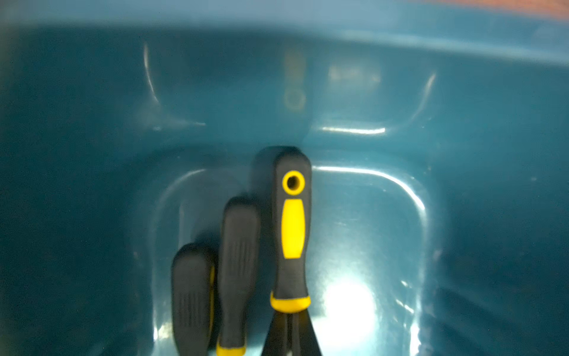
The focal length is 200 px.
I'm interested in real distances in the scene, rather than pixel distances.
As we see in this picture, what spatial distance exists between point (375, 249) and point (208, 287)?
0.252 feet

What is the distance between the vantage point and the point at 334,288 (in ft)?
0.319

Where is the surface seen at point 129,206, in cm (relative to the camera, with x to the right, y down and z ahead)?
(-6.2, 0.5, 8.0)

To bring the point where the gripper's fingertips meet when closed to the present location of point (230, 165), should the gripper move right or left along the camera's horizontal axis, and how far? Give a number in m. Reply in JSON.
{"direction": "left", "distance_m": 0.024}

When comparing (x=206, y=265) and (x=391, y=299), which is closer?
(x=206, y=265)

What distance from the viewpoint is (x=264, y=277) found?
9.4cm

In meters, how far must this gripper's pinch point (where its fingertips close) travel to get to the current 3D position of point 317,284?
0.018

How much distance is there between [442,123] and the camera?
7.1 centimetres

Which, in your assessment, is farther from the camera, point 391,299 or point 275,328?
point 391,299

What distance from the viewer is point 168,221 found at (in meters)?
0.086

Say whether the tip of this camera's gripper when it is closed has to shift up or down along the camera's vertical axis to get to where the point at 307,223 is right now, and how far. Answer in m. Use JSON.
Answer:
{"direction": "up", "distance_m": 0.038}

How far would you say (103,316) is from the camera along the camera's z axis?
0.081 m

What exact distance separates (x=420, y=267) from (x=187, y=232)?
11.3 centimetres

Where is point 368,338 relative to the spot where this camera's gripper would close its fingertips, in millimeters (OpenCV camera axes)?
(42, 19, 6)

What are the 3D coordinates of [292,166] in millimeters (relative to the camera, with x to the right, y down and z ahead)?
(3, -10, 79)

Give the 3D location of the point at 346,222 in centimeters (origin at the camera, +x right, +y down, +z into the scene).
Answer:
(2.9, 1.3, 9.4)

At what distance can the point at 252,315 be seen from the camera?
0.311 ft

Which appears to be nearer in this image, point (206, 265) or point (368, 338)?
point (206, 265)

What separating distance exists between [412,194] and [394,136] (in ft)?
0.094

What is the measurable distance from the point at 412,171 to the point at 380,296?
59 millimetres

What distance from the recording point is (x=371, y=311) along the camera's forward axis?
0.328 feet

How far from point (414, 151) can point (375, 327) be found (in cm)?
8.2

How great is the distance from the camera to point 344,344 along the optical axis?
0.100 meters

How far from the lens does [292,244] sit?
82mm

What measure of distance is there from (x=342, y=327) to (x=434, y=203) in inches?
2.79
